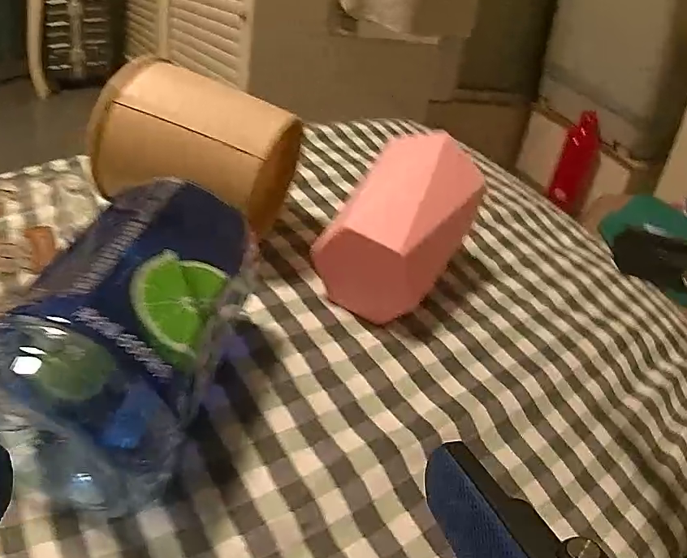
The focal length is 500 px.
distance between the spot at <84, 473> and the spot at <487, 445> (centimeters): 14.9
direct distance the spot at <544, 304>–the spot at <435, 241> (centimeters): 9.4
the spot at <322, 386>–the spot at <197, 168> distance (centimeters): 11.0
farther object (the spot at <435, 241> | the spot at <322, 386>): spot at <435, 241>
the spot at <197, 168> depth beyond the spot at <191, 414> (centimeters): 7.9
